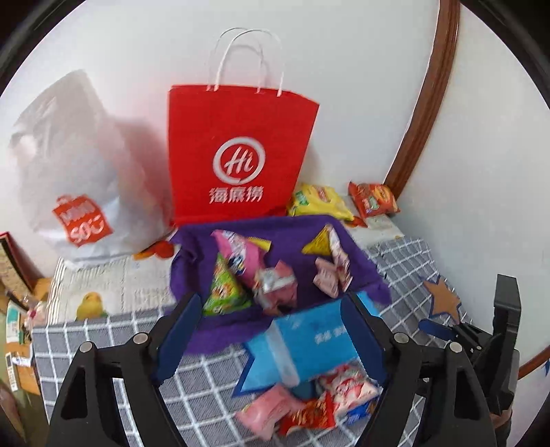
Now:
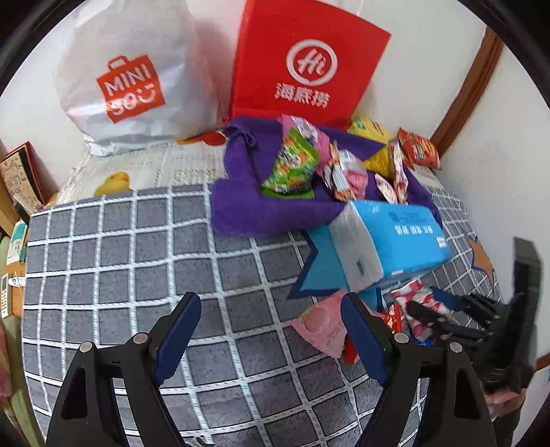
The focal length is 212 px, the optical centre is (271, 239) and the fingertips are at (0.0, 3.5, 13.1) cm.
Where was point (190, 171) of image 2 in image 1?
[147, 291]
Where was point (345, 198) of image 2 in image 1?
[271, 314]
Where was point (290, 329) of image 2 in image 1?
[236, 418]
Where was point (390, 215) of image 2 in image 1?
[312, 325]
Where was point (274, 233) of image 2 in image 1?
[216, 350]
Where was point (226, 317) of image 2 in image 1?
[189, 413]
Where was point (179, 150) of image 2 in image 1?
[136, 268]
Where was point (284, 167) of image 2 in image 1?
[218, 292]
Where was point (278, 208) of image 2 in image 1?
[213, 334]
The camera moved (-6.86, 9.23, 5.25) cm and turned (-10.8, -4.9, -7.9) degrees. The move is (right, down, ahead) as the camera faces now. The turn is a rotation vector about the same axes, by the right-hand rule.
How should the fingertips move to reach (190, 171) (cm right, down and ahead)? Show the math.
Match in image 1: (147, 291)
Lens distortion: too large to triangulate
Depth by eye ≈ 25.9 cm
Right of the camera ≈ -10.9 cm
Down from the camera ≈ -9.0 cm
From the fingertips = (right, down, depth) - fingertips = (-10.9, -9.0, 25.9) - (0.0, 3.5, 13.1) = (-10.9, -12.5, 12.8) cm
Is that point where the fingertips would close? no
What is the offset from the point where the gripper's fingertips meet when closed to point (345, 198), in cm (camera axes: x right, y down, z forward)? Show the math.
Match in image 1: (271, 314)
Lens distortion: too large to triangulate
Depth by eye ≈ 22.2 cm
Right of the camera ≈ 8.2 cm
Down from the camera ≈ -4.5 cm
From the fingertips = (right, down, depth) - fingertips = (8.2, -4.5, 22.2) - (0.0, 3.5, 13.1) = (8.2, -8.0, 9.1) cm
Is that point where the fingertips would close? no
